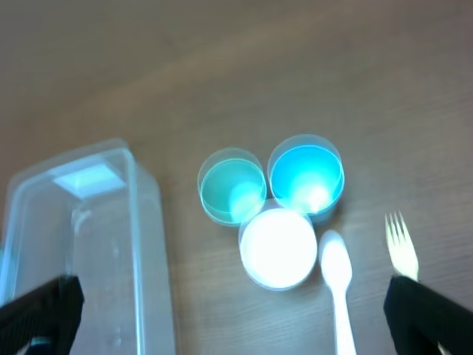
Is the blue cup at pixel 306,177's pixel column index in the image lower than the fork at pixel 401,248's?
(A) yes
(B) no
(A)
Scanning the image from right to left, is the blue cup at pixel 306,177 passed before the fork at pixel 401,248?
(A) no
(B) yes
(A)
